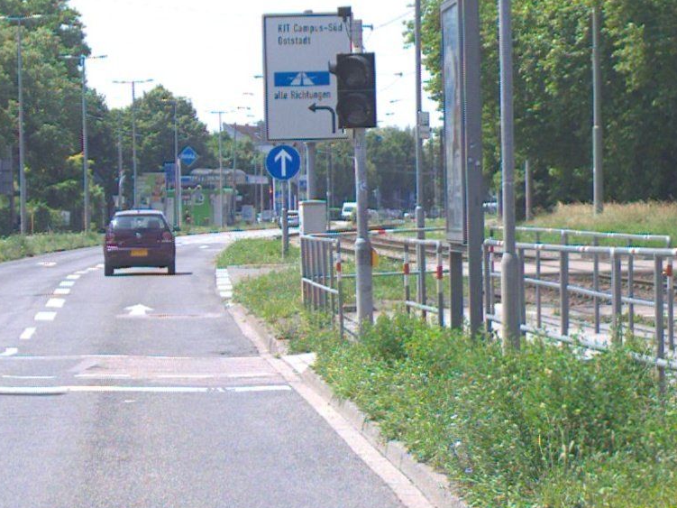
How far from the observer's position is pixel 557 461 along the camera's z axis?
13645 mm

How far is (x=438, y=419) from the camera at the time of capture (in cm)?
1797

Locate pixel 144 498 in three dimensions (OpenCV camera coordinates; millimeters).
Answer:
(-985, 1235, 15715)

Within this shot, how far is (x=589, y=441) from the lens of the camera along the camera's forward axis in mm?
13671

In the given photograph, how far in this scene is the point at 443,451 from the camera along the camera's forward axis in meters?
16.8

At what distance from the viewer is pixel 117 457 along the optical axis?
18304mm

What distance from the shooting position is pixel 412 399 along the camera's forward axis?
19842 mm

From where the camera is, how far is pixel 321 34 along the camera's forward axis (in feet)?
167

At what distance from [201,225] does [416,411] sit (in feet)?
162

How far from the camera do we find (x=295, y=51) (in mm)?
50865

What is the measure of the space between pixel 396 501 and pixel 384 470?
1.79m

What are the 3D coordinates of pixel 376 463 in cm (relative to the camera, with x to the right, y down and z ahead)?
(22, 119, 1778)

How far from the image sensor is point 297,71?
2002 inches

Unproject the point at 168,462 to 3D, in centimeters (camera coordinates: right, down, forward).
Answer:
(-99, 121, 1797)
